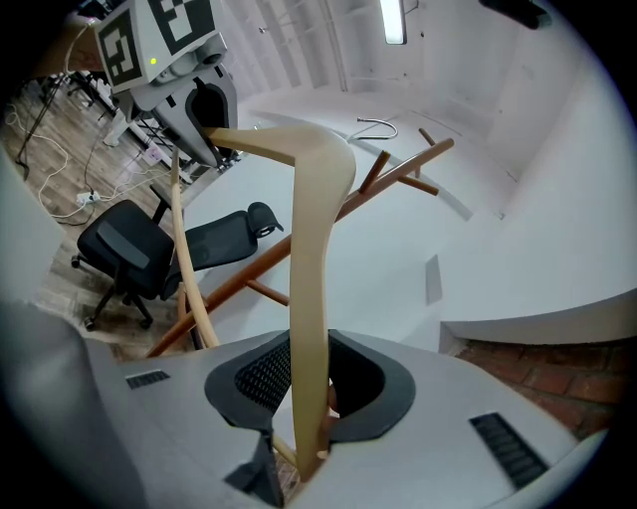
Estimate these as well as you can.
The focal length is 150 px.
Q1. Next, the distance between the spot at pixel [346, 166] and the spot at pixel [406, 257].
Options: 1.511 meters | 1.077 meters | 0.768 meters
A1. 0.768 meters

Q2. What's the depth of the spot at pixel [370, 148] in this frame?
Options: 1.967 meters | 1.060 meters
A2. 1.060 meters

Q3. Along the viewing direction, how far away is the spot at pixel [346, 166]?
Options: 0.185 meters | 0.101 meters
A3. 0.101 meters

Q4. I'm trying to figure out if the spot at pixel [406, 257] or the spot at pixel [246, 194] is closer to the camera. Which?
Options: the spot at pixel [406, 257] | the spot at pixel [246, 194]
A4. the spot at pixel [406, 257]

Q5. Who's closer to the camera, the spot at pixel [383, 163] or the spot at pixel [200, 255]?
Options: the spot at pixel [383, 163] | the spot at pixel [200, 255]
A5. the spot at pixel [383, 163]

